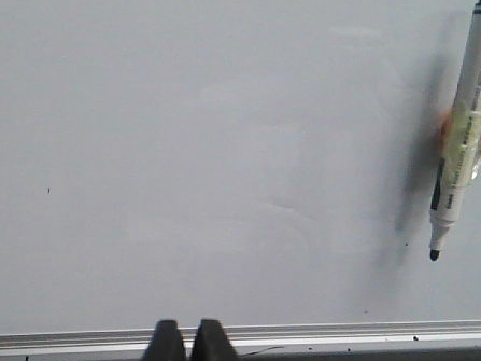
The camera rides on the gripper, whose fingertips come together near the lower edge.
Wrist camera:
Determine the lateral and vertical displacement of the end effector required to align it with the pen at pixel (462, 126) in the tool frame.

It needs 0.137 m right and 0.016 m up.

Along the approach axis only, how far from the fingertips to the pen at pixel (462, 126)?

Around 0.162 m to go.

